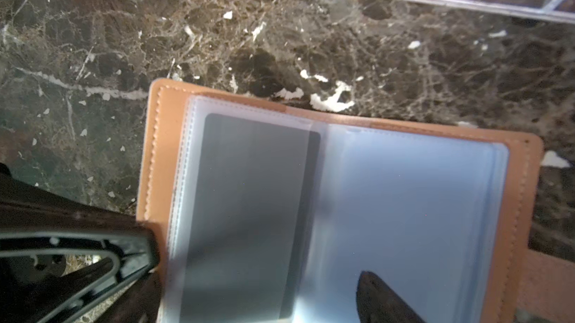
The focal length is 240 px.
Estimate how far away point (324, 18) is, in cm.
12.1
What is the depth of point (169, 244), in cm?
9.1
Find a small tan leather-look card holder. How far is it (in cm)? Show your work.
Location: (435, 204)
Endpoints: (137, 207), (522, 264)
Span in the image = √((522 − 137)² + (264 − 207)²) = 389 px
Real span ≈ 14.8 cm
Distance = focal length × real span / span in the image = 240 × 14.8 / 389 = 9.1 cm
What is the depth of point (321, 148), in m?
0.110
